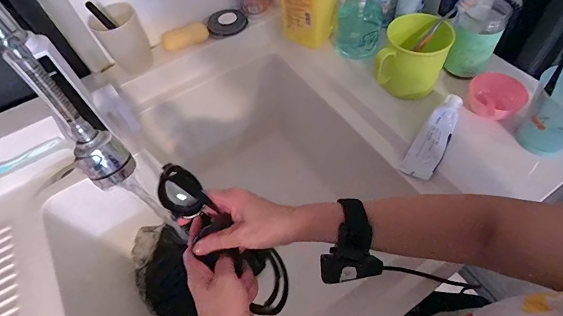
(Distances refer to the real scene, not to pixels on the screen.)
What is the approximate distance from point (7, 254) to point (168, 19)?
0.481 metres

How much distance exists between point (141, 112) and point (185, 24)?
0.195 metres

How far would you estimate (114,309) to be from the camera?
565 millimetres

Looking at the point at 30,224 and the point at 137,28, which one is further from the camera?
the point at 137,28

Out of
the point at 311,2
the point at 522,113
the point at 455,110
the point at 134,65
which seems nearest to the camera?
the point at 522,113

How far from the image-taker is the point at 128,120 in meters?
0.598

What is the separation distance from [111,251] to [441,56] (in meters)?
0.693

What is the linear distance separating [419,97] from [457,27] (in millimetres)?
123

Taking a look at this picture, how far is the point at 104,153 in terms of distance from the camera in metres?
0.378

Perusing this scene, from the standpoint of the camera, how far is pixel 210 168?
790mm

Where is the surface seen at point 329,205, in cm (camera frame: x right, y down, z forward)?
(5.4, 5.3, 37.5)

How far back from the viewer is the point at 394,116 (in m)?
0.569

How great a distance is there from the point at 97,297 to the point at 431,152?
0.571 m

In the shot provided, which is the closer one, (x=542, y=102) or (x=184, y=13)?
(x=542, y=102)

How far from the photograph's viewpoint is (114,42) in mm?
616

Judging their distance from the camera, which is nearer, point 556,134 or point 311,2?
point 556,134

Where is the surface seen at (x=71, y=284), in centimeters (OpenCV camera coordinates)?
(-30.6, 18.4, 51.3)

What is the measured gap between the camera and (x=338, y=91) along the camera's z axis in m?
0.626

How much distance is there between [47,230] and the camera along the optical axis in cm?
53.5

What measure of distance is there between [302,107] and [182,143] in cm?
27.5

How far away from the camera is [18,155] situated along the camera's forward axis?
0.608 m

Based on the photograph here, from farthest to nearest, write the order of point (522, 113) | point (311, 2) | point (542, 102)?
point (311, 2) > point (522, 113) > point (542, 102)

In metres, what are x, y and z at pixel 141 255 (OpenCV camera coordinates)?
(-0.289, 0.202, 0.719)
